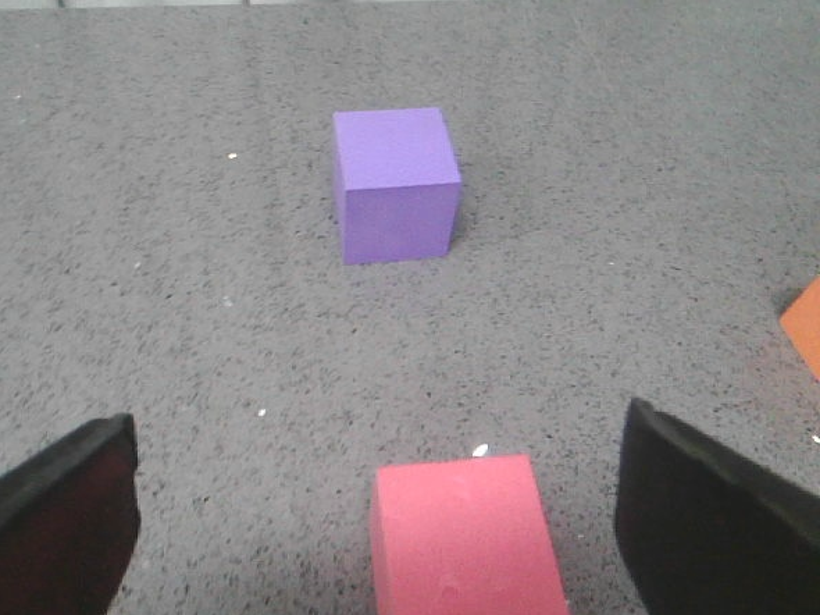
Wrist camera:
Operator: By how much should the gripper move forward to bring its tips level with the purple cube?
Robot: 247 mm
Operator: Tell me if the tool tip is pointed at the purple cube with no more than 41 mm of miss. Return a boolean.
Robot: True
